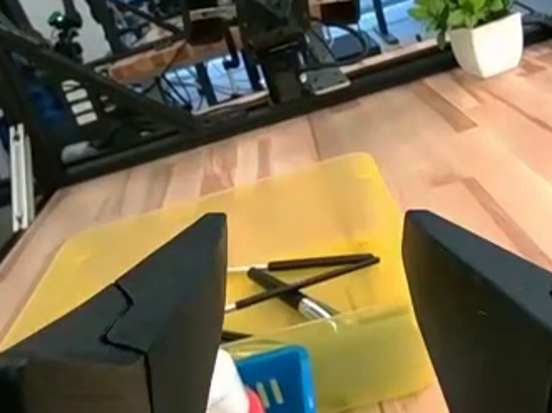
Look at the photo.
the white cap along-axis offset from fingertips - 55 mm.
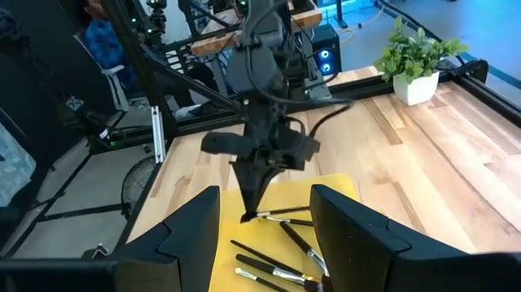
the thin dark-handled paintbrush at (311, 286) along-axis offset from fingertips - 178 mm.
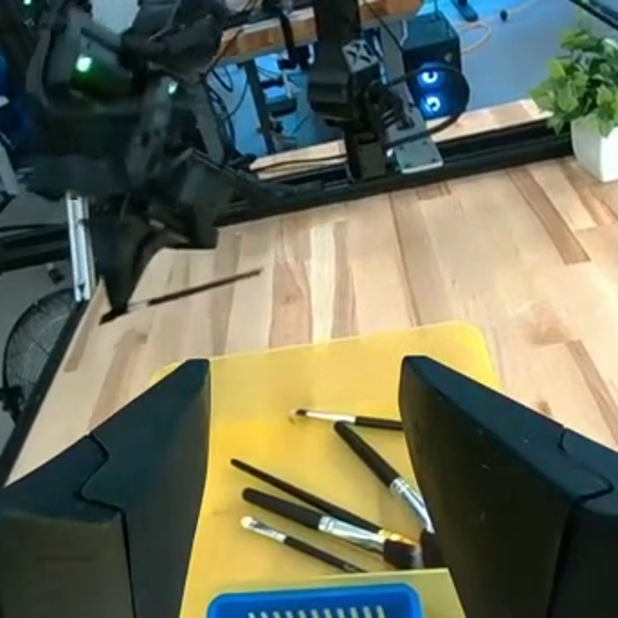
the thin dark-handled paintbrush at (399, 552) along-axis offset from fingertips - 184 mm.
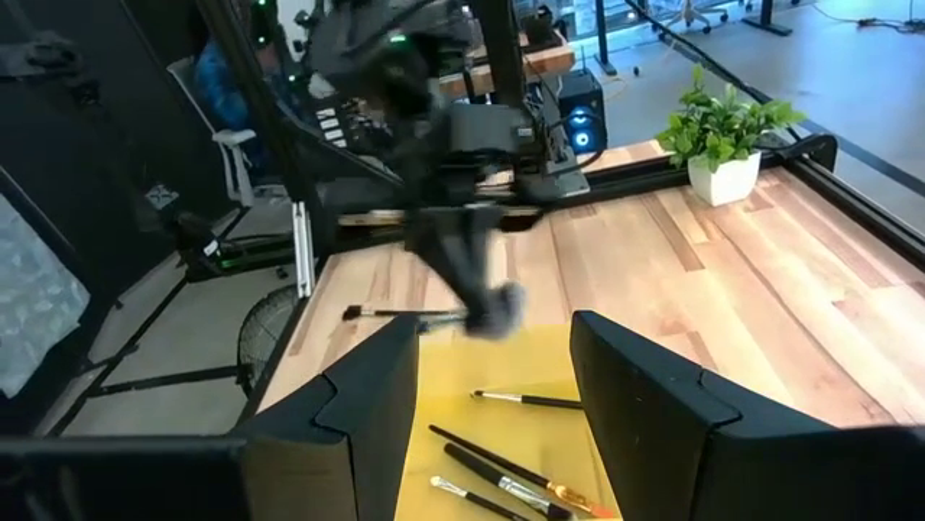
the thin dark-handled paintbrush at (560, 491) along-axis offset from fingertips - 192 mm.
